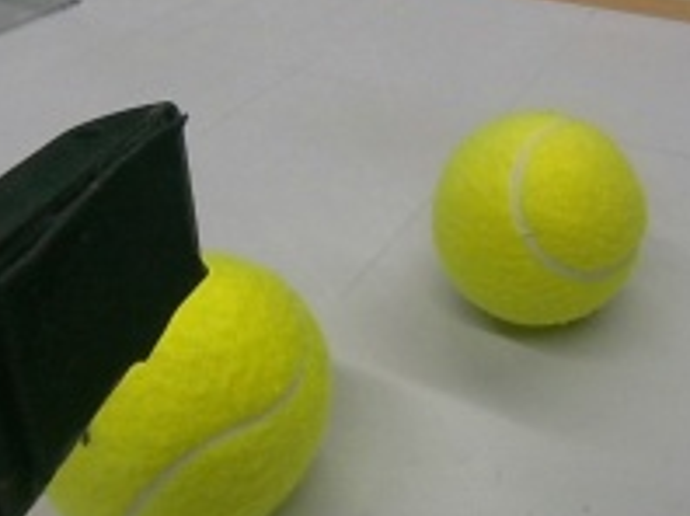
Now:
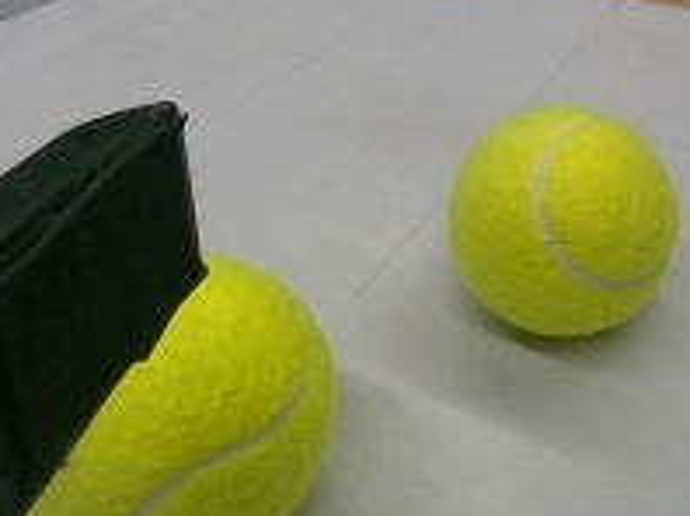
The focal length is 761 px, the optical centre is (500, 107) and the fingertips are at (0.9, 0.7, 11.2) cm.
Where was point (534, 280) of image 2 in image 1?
[513, 272]
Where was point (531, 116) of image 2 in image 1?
[508, 120]
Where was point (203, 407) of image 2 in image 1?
[212, 388]
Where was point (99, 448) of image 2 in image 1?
[117, 425]
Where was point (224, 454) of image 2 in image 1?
[232, 431]
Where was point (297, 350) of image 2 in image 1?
[296, 337]
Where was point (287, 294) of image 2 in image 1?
[285, 286]
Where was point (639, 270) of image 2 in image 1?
[609, 260]
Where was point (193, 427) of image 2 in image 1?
[204, 405]
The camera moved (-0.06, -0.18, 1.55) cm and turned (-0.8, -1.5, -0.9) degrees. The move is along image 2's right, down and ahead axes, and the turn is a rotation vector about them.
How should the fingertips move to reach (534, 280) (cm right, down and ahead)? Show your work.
Same point in image 1: (513, 272)
Lens distortion: small
Corrected for the turn = (513, 272) rotated by (0.8, 1.5, 0.9) degrees = (530, 261)
Parallax in y = 261 − 280 = -19 px
Pixels from centre = 261 − 107 = 154 px
Depth = (focal length × move down − pixels from centre × move ahead) / parallax = (761 × (-0.18) − 154 × 1.55) / (-19) = (-136.98 − 238.7) / (-19) = -375.68 / (-19) = 19.8 cm
Right of the camera = (x − centre x) × depth / focal length = (534 − 500) × 19.8 / 761 = 0.9 cm
Down from the camera = (y − centre y) × depth / focal length = (280 − 107) × 19.8 / 761 = 4.5 cm
From the fingertips = (right, down, depth) − fingertips = (0.9, 4.5, 19.8) − (0.9, 0.7, 11.2) = (0.0, 3.8, 8.6) cm
If I closed now, would that point be between the fingertips? no
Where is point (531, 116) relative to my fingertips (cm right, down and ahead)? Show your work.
Same point in image 1: (508, 120)
Lens distortion: small
Corrected for the turn = (508, 120) rotated by (0.8, 1.5, 0.9) degrees = (528, 110)
Parallax in y = 110 − 116 = -6 px, too small to triangulate
Estimated depth ≈ 21.5 cm
Right of the camera = (x − centre x) × depth / focal length = (531 − 500) × 21.5 / 761 = 0.9 cm
Down from the camera = (y − centre y) × depth / focal length = (116 − 107) × 21.5 / 761 = 0.3 cm
From the fingertips = (right, down, depth) − fingertips = (0.9, 0.3, 21.5) − (0.9, 0.7, 11.2) = (0.0, -0.4, 10.3) cm
If I closed now, would that point be between the fingertips? no
